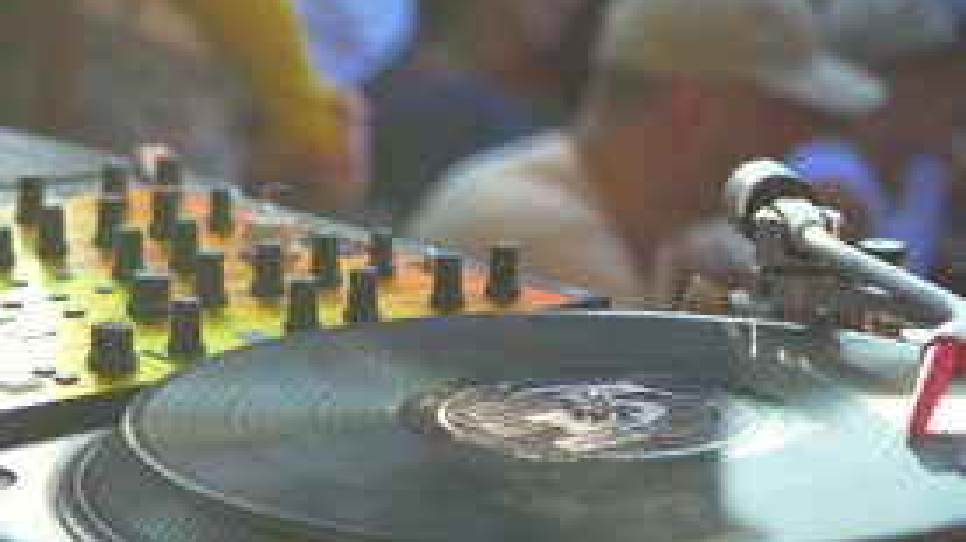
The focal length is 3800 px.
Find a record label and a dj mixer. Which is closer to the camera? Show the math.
Record label: pixel (593, 417), depth ~ 121.3 cm
Dj mixer: pixel (106, 302), depth ~ 143.0 cm
Comparison: 121.3 < 143.0
Closer: record label
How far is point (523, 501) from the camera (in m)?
1.138
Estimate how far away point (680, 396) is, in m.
1.235
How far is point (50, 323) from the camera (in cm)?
140.0
